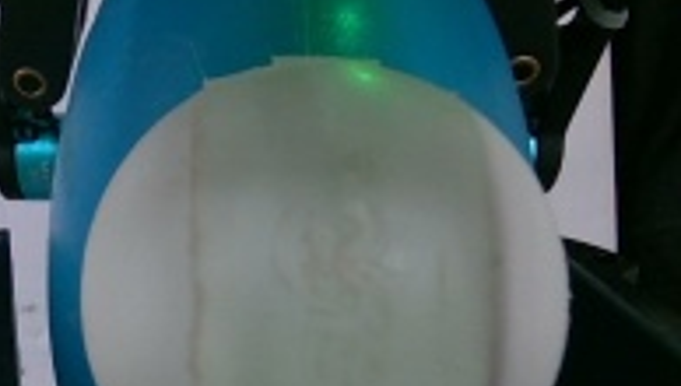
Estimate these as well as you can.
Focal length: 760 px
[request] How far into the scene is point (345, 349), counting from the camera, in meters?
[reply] That's 0.058 m.
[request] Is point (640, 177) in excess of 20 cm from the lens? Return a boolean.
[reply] true
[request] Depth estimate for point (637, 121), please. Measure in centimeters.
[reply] The camera is 42.0 cm from point (637, 121).
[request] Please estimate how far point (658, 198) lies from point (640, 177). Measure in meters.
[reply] Straight line: 0.013 m.
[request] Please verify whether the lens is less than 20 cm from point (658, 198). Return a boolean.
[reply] false
